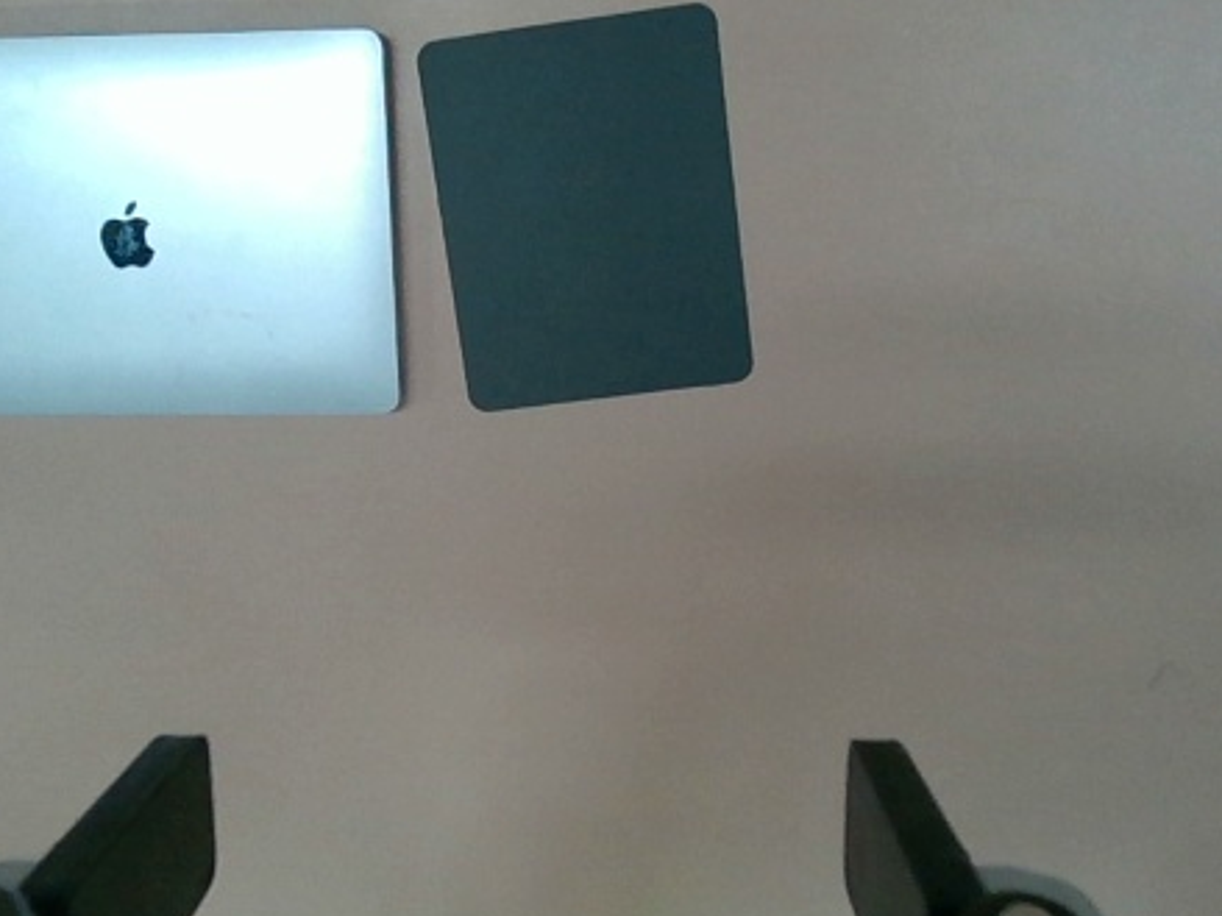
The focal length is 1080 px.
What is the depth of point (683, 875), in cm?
67.3
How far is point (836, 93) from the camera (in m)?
0.584
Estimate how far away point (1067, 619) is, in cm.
63.5
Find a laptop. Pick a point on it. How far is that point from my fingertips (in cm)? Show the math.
Where the fingertips would meet: pixel (528, 795), depth ≈ 16.4 cm
Laptop: pixel (121, 224), depth ≈ 60.5 cm
Forward = object depth - fingertip depth = 60.5 - 16.4 = 44.1 cm
Right of the fingertips ≈ -25.7 cm
Down from the fingertips ≈ -15.4 cm
Straight-line distance = √(forward² + right² + down²) = √(44.1² + (-25.7)² + (-15.4)²) = 53.3 cm
